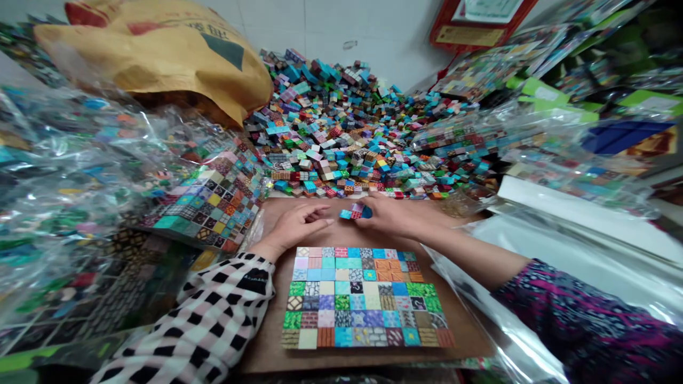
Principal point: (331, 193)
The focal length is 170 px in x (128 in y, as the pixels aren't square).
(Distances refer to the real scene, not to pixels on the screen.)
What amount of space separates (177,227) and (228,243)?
10.1 cm

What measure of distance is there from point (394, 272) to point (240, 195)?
1.006 ft

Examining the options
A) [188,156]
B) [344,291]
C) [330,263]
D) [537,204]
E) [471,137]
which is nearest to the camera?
[344,291]

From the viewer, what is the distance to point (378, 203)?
0.287 meters

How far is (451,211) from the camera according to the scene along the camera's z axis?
39.3cm

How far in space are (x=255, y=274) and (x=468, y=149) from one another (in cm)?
59.0

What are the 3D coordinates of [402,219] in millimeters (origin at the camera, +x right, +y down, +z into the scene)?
(106, 51, 253)

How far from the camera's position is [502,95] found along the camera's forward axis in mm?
641

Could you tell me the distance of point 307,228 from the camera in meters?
0.278

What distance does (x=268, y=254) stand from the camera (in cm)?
24.9

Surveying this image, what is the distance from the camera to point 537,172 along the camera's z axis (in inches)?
15.38

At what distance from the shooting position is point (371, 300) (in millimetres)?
226

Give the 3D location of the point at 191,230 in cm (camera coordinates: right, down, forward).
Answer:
(-17.7, 6.0, 21.3)

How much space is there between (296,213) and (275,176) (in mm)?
138

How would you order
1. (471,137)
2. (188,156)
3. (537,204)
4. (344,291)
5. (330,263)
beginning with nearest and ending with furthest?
(344,291)
(330,263)
(188,156)
(537,204)
(471,137)

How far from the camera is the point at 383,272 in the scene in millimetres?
255

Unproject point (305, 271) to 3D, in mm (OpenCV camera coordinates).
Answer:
(-38, 149, 248)

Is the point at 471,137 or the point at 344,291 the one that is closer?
the point at 344,291

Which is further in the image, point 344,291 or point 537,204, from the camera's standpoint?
point 537,204

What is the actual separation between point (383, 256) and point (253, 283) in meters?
0.190

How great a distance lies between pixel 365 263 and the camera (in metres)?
0.262

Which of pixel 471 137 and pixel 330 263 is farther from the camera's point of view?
pixel 471 137

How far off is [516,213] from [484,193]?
11.1 cm
